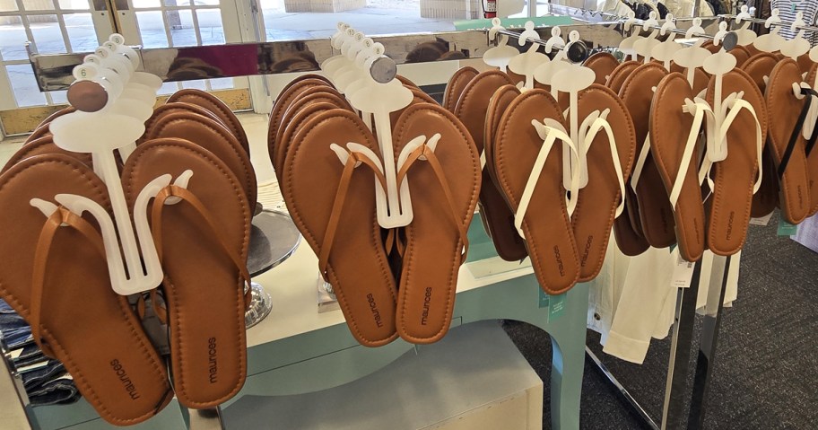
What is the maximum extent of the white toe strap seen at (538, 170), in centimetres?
12.8 cm
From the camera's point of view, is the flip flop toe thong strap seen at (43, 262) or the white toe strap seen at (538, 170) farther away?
The white toe strap
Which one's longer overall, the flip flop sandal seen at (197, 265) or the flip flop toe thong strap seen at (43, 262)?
The flip flop sandal
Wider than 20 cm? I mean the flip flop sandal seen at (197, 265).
No
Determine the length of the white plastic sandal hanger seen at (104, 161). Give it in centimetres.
21.3 cm
